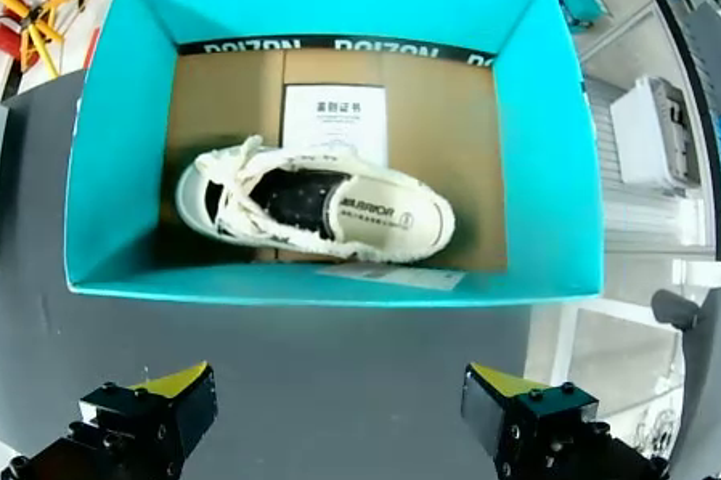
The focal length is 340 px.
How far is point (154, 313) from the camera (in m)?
0.35
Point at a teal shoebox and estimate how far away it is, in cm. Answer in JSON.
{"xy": [485, 15], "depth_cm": 25.8}
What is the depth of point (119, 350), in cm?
34.9
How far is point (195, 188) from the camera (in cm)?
28.6
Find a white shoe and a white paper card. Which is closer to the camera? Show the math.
White shoe: at (325, 201), depth ≈ 26.0 cm
White paper card: at (325, 116), depth ≈ 34.4 cm
Compare the depths: 26.0 < 34.4
Closer: white shoe
